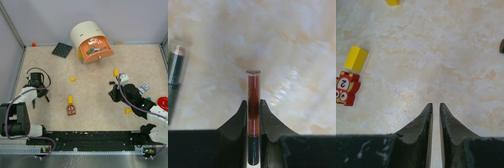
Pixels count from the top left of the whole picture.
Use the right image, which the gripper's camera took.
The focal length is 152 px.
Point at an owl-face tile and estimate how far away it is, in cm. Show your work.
Pixel: (344, 88)
Opposite edges: (341, 104), (350, 72)
Size in the image = √((350 − 341)² + (104 − 72)²) = 33 px
Actual size ≈ 6.7 cm
Depth = focal length × actual size / size in the image = 152 × 6.7 / 33 = 30.9 cm
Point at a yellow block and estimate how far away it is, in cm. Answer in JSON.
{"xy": [356, 58], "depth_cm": 31.9}
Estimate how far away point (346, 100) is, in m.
0.311
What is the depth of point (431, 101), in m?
0.281
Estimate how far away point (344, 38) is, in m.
0.371
